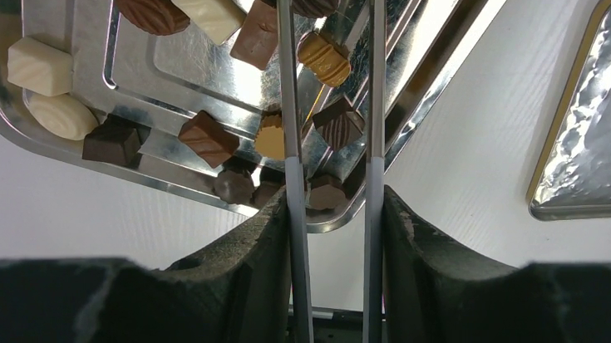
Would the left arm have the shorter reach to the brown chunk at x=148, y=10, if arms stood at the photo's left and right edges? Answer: Yes.
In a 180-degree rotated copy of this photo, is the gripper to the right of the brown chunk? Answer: No.
